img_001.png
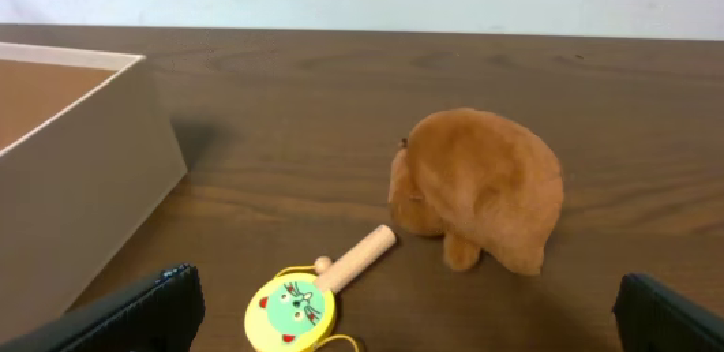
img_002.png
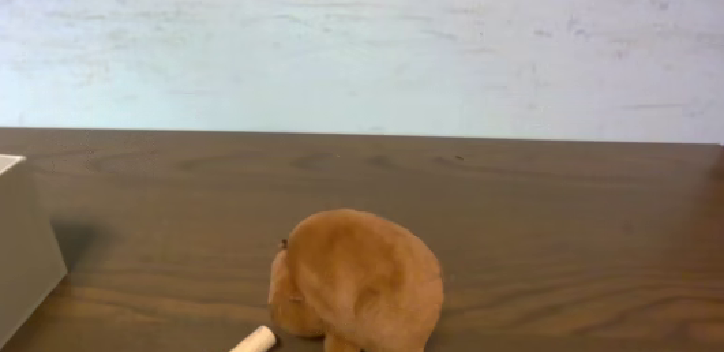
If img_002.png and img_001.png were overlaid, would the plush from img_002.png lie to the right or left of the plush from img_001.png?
left
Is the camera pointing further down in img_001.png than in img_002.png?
yes
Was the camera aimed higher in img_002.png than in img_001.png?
yes
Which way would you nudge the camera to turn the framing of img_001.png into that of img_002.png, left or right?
right
